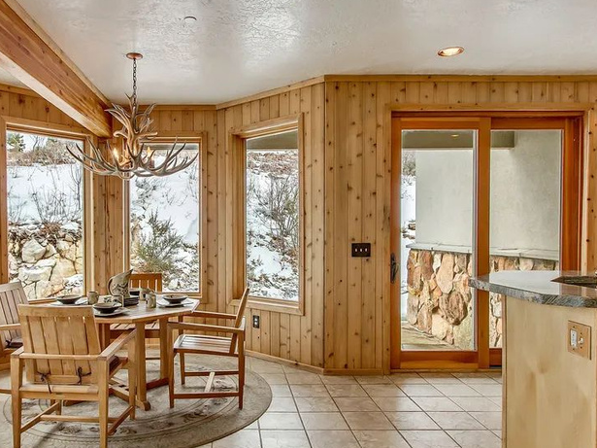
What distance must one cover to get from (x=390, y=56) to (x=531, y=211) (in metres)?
2.03

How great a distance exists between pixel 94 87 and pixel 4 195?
4.40ft

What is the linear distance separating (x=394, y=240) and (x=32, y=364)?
3141 millimetres

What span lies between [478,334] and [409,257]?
99 cm

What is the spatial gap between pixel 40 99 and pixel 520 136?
465 cm

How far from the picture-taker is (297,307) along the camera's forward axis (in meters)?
4.32

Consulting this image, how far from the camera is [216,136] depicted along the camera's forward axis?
4.83 metres

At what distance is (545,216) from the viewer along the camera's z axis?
4.47m

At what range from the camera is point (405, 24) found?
10.1ft

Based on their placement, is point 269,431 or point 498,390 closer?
point 269,431

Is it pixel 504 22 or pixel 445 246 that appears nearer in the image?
pixel 504 22

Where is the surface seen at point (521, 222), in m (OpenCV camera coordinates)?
(2.04, -0.01, 4.42)

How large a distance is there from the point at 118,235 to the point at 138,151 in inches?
74.9

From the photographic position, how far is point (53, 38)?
2.89m

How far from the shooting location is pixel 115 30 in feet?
9.27

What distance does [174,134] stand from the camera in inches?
188

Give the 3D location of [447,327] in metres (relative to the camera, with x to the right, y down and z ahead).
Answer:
(1.39, 1.00, 4.40)

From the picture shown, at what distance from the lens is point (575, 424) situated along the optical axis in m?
2.06

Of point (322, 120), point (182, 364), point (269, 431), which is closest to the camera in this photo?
point (269, 431)

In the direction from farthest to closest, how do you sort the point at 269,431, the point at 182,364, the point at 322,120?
the point at 322,120
the point at 182,364
the point at 269,431

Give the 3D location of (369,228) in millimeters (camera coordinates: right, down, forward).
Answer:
(621, 49, 4138)

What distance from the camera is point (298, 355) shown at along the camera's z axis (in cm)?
424

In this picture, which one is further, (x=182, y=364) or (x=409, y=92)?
(x=409, y=92)
